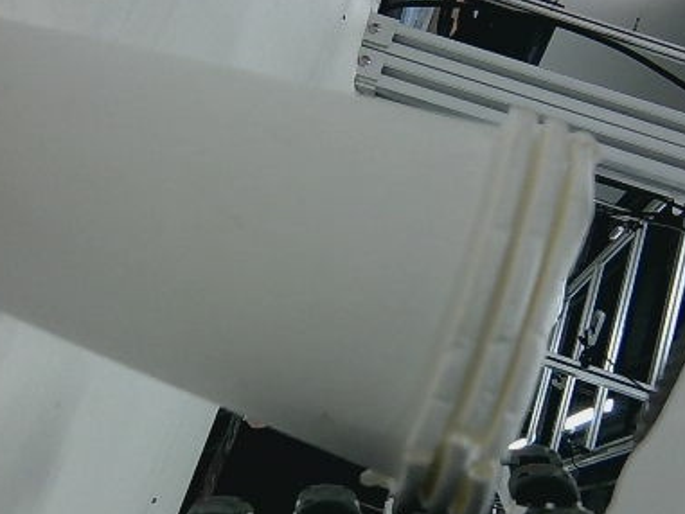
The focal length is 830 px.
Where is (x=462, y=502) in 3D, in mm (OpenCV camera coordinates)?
(18, 38, 127)

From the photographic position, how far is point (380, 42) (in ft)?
2.159

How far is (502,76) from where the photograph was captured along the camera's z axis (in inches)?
25.75

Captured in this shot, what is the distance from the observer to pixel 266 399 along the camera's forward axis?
13.8 cm

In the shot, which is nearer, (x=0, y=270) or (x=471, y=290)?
(x=471, y=290)

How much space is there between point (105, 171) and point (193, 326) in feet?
0.095

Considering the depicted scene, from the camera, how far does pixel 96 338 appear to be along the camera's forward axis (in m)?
0.150

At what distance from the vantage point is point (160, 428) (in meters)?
0.431

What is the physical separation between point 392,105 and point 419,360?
0.045 metres

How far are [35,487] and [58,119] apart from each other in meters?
0.180

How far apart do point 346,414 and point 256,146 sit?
4.5cm

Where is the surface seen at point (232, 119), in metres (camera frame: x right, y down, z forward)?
(-0.018, -0.022, 0.137)

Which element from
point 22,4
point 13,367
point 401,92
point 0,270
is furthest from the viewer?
point 401,92

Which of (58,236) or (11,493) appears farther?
(11,493)

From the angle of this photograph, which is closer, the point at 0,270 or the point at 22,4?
the point at 0,270

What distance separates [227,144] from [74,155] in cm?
2.6

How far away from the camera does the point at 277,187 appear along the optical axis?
0.428 ft

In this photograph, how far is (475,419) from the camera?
126 mm

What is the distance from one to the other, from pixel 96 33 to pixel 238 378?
0.400 feet

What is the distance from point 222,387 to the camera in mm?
142

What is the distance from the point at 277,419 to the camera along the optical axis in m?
0.142

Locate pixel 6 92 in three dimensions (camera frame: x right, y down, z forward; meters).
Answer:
(-0.057, -0.028, 0.143)

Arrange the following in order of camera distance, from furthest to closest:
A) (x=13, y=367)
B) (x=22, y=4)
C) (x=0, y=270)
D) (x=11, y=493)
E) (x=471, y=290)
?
1. (x=11, y=493)
2. (x=13, y=367)
3. (x=22, y=4)
4. (x=0, y=270)
5. (x=471, y=290)
